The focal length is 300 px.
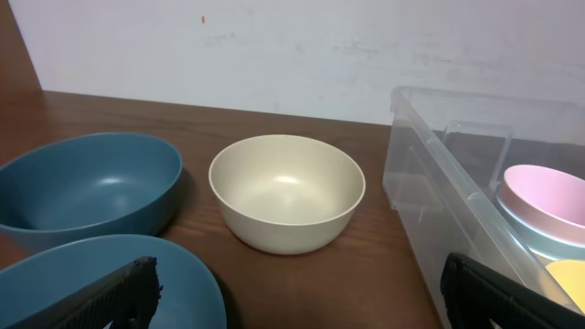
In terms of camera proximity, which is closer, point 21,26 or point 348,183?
point 348,183

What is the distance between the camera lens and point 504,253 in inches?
6.15

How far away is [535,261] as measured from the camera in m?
0.14

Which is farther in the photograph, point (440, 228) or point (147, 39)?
point (147, 39)

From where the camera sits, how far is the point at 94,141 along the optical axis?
13.93 inches

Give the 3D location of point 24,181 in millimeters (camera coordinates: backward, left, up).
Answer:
(-302, 278, -17)

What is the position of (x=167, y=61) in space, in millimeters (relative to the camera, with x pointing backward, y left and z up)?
(-581, 251, 204)

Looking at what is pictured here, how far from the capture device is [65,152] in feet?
1.10

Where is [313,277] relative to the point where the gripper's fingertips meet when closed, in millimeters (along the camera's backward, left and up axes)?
(-192, -18, -75)

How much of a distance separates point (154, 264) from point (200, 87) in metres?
0.56

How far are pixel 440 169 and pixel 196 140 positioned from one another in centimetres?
38.7

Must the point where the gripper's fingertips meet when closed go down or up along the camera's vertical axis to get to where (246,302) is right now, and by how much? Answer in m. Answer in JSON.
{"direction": "down", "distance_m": 0.087}

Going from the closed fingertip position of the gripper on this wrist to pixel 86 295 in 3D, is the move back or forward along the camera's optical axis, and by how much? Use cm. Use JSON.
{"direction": "back", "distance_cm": 2.7}

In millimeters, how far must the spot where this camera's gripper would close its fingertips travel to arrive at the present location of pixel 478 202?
153

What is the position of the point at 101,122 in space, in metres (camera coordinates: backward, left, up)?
(-0.528, 0.348, 0.077)

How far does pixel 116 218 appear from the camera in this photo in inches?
9.52

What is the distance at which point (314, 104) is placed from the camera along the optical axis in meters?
0.60

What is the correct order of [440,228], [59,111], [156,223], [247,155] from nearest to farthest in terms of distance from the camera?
[440,228] < [156,223] < [247,155] < [59,111]

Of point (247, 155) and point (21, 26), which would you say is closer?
point (247, 155)

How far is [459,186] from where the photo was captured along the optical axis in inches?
8.22

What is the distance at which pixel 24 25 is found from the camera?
0.57m

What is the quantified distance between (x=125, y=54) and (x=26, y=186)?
0.37 m

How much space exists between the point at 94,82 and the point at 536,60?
0.86 metres

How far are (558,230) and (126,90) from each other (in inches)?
27.85

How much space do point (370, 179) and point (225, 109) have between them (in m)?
0.34

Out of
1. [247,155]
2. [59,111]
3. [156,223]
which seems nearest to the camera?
[156,223]

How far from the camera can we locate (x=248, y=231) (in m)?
0.28
